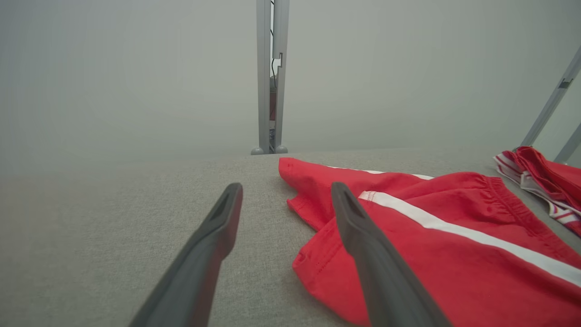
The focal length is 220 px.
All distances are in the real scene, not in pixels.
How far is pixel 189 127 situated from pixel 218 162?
0.303 m

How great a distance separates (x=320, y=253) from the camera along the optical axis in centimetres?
18.5

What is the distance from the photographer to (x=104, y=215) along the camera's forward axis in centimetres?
24.0

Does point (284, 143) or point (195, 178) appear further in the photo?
point (284, 143)

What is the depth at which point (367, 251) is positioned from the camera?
0.070 m

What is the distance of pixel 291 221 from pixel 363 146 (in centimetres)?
57.0

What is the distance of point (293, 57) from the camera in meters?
0.557

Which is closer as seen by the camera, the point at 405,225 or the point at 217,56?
the point at 405,225

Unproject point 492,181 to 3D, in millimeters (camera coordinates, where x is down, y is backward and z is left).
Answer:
(11, -280, -265)

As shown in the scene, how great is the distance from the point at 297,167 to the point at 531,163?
1.213 feet

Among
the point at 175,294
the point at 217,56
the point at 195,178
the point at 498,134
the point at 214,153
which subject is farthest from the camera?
the point at 498,134

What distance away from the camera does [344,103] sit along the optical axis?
0.645 meters

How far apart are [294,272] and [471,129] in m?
0.899

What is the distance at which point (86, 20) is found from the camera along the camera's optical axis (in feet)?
1.389

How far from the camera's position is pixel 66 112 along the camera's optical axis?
0.505 m

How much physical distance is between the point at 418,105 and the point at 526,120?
0.496 meters

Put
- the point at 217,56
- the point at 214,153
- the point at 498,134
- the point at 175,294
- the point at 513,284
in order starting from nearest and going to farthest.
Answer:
the point at 175,294, the point at 513,284, the point at 217,56, the point at 214,153, the point at 498,134

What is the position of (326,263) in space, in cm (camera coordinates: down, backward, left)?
(7.3, -17.9, -2.9)

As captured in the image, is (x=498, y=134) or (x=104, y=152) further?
(x=498, y=134)

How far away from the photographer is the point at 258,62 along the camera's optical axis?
1.779 ft

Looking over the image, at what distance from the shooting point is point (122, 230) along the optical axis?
22.0 centimetres

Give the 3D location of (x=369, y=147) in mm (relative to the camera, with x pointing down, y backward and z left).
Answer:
(-87, -743, -268)

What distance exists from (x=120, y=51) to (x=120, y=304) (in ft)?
1.754
